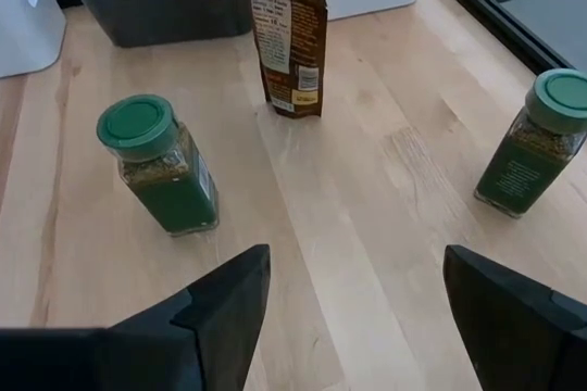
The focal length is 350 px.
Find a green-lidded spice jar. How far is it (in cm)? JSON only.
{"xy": [569, 101], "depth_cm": 20.2}
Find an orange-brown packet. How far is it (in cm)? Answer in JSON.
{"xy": [289, 20], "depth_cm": 28.8}
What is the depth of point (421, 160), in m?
0.32
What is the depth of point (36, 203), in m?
0.30
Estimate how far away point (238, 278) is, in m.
0.08
